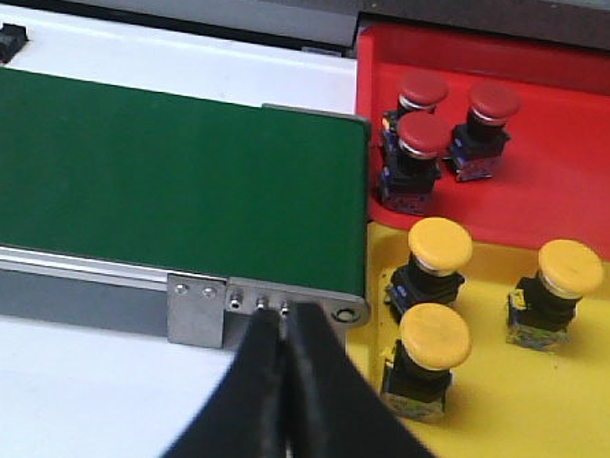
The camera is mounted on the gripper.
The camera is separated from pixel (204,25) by 0.632 metres.
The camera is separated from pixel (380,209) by 0.474 metres.
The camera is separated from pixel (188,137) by 0.440 metres.
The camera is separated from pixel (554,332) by 0.429 metres.
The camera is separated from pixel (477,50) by 0.617 metres.
